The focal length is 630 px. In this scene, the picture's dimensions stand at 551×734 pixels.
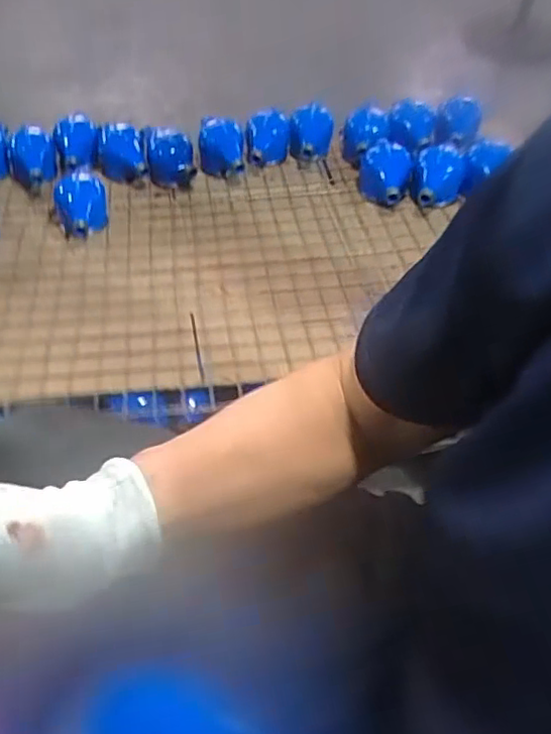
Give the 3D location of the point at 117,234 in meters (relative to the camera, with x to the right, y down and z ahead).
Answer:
(-0.253, -0.213, 0.965)

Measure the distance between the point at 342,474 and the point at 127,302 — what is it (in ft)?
1.817

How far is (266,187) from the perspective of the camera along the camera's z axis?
3.457 ft

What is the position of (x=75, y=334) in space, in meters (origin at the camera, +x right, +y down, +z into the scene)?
(-0.273, -0.045, 0.825)

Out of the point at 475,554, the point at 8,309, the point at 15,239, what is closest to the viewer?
the point at 475,554

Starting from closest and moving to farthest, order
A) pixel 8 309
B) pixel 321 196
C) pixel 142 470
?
pixel 142 470 < pixel 8 309 < pixel 321 196

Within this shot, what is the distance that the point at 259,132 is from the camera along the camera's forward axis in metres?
1.026

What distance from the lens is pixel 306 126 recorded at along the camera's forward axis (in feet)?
3.443

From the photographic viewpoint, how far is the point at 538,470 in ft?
0.870

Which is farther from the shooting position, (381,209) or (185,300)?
(381,209)

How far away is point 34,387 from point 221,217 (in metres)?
0.430

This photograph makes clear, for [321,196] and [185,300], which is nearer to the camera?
[185,300]

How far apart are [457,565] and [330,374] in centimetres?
15.8

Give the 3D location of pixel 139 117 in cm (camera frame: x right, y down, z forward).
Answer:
(-36.8, -67.9, 161.8)

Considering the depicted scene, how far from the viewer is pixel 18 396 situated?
0.734 m

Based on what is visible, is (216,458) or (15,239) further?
(15,239)

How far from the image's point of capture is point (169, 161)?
998mm

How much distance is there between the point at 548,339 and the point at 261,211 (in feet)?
2.640

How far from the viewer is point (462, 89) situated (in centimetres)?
194.6

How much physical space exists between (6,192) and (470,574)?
96.1 centimetres

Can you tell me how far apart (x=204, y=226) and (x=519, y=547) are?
2.672 feet

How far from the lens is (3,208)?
3.195 ft

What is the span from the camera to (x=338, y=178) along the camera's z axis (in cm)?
107.1
